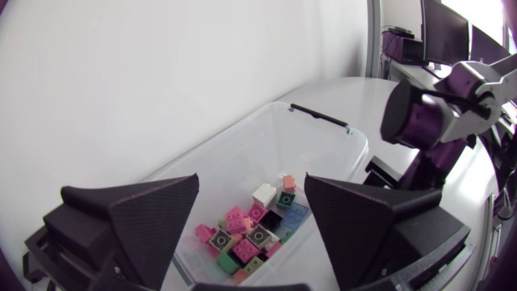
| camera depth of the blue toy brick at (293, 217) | 0.298 m |
